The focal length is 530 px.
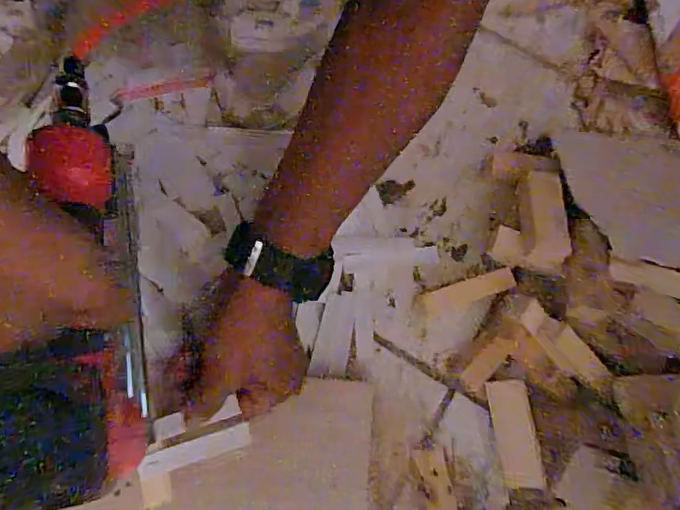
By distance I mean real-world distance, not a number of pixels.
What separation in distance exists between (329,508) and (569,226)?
0.278 metres

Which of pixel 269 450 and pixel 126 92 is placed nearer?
pixel 269 450

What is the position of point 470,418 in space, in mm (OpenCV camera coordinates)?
(97, 123, 414)

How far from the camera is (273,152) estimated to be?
1.389 ft

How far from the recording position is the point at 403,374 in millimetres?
426

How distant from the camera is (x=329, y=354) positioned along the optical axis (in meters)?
0.420

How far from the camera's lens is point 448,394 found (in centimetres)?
42.0

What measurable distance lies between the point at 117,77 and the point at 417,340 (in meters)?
0.329

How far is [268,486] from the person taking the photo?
1.265 ft

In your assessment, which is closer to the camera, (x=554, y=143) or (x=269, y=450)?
(x=269, y=450)

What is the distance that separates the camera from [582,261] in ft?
1.323

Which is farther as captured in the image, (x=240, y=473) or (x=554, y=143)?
(x=554, y=143)

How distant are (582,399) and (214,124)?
0.349 meters

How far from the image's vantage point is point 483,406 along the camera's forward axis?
41.4 centimetres

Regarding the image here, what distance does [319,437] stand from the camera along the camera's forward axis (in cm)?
40.4

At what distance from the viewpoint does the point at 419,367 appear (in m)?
0.426

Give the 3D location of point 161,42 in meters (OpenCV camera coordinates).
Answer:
(-0.149, -0.177, 0.421)

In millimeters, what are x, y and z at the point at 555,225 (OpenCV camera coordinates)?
(165, -24, 421)

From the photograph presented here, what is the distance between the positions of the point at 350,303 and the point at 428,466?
0.438 ft

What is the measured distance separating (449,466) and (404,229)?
7.29 inches

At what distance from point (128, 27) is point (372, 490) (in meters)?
0.412
